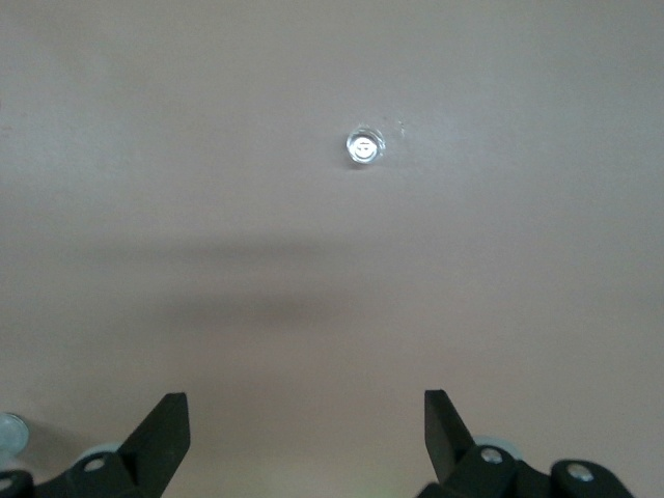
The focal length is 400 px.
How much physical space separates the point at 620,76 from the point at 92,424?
952mm

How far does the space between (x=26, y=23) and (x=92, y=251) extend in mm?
326

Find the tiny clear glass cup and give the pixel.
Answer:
(364, 146)

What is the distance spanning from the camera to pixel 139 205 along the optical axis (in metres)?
0.59

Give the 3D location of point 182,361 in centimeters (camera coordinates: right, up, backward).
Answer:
(-24.0, -17.4, -62.9)

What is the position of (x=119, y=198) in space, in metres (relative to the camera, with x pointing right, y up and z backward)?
(-0.318, 0.077, -0.591)

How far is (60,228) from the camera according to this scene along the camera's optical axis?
1.970 ft

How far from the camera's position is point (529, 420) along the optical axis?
62.8 cm

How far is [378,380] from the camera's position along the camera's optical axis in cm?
62.5

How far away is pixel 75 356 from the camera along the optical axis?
2.077 feet

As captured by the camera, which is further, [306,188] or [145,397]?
[145,397]

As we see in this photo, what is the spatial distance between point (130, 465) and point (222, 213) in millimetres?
500

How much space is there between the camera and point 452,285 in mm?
598

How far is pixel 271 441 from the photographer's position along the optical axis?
647mm

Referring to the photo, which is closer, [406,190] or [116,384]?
[406,190]

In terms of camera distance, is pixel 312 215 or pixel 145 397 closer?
pixel 312 215

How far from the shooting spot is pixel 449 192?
576 millimetres

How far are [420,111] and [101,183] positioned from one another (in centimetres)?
47.5
